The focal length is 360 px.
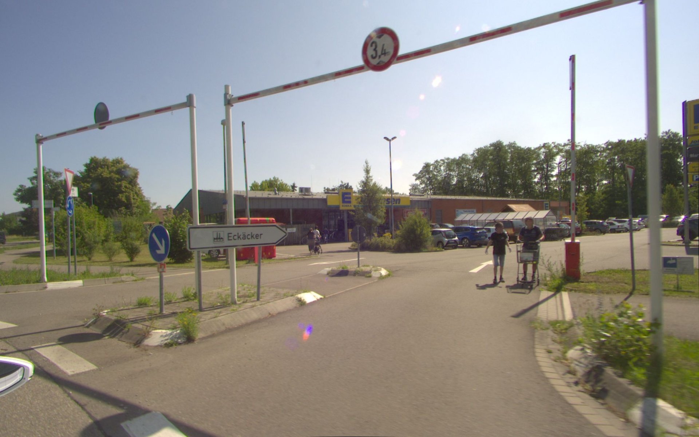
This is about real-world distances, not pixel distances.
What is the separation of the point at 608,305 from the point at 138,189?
203ft

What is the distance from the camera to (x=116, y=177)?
4975 cm

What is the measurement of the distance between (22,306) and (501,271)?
438 inches

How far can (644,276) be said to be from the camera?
34.1ft

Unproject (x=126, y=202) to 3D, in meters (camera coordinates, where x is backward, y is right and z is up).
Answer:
(-50.30, -31.46, 3.11)

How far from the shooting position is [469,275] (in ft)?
37.7

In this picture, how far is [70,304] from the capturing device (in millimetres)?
7072

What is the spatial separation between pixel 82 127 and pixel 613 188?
3795 inches

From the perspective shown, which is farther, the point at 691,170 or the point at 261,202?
the point at 261,202

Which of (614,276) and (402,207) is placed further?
(402,207)

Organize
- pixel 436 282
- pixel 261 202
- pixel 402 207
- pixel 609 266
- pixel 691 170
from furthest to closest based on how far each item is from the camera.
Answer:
1. pixel 402 207
2. pixel 261 202
3. pixel 691 170
4. pixel 609 266
5. pixel 436 282

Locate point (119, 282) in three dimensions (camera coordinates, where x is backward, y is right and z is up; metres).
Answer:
(-10.22, -6.57, -1.58)

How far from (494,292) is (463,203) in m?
53.2

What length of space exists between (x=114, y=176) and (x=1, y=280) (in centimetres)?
4689

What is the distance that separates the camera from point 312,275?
11.9 m

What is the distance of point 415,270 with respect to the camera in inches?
500

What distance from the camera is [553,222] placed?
33.0 meters

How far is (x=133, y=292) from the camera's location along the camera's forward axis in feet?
27.7

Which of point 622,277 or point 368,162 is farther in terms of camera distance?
point 368,162

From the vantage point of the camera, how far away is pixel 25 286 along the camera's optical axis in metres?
9.08

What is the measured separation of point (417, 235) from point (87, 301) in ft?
65.5

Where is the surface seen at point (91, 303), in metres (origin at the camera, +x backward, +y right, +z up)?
(-7.23, -5.23, -1.53)

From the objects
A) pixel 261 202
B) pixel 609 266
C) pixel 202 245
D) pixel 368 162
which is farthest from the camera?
pixel 261 202
